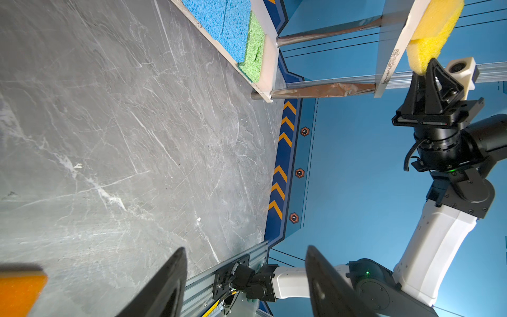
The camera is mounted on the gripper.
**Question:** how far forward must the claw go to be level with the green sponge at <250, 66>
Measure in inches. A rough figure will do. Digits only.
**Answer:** 15

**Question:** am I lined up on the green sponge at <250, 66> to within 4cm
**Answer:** No.

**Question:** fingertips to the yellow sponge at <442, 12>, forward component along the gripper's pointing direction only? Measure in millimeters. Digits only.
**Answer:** 188

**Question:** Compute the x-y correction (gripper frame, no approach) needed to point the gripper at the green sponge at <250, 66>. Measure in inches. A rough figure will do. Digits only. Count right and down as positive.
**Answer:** (1, -3)

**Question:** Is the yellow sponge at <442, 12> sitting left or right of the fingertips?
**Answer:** right

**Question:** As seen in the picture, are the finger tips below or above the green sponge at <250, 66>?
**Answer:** Below.

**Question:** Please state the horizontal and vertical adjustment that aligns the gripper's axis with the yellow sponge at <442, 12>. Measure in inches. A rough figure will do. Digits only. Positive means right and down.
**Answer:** (9, -5)

